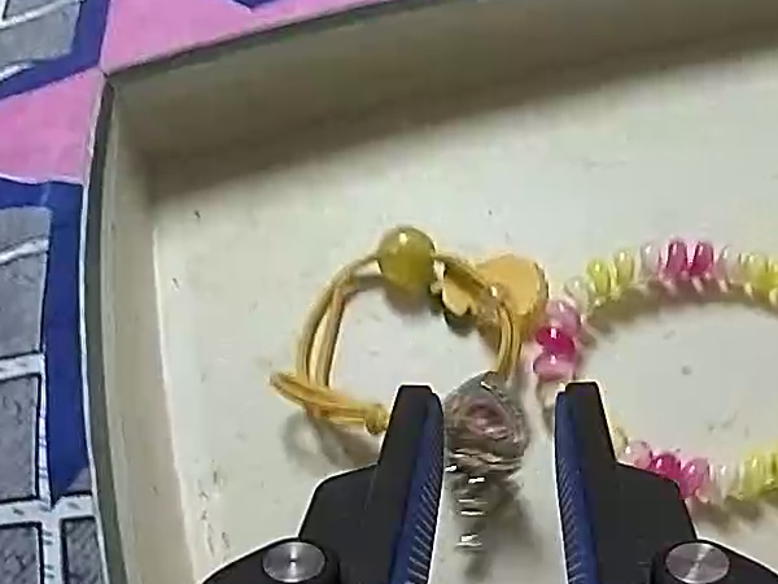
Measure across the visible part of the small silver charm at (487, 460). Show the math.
Real span ≈ 3.0 cm
Opposite edges: (482, 374), (491, 516)
Apparent span = √((491 − 482)² + (516 − 374)²) = 142 px
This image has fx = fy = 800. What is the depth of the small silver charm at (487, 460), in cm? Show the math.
Depth = focal length × real span ÷ apparent span = 800 × 3.0 ÷ 142 = 16.9 cm
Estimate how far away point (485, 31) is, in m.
0.219
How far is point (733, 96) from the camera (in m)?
0.230
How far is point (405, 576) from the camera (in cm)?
8.0
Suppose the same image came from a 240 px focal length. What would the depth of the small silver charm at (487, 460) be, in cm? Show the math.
Depth = focal length × real span ÷ apparent span = 240 × 3.0 ÷ 142 = 5.1 cm
